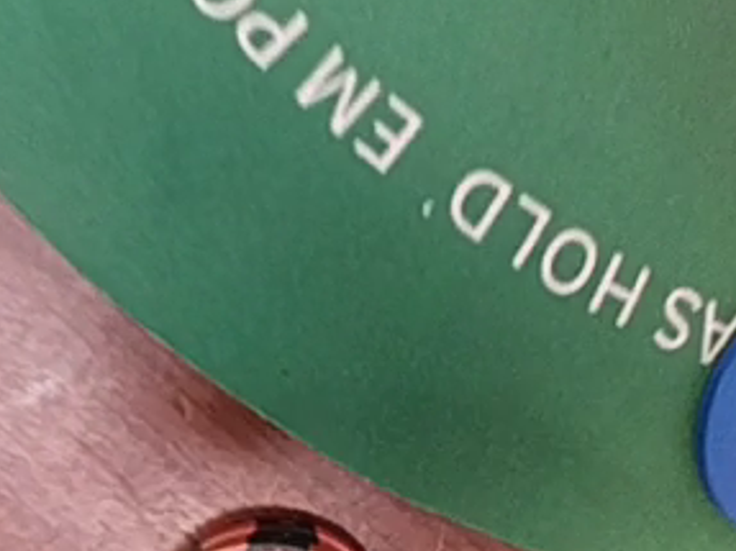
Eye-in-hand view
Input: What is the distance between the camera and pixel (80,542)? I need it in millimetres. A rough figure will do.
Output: 143 mm
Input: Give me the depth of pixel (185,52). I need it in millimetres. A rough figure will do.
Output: 128 mm
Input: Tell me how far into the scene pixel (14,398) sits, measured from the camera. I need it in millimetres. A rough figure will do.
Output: 137 mm
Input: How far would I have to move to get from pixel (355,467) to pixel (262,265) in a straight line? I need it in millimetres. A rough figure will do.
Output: 38 mm
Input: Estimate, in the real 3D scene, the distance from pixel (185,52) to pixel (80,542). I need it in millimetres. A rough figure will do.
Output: 86 mm
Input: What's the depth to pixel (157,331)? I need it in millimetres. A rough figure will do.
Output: 136 mm
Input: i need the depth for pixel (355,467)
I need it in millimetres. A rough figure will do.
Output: 144 mm
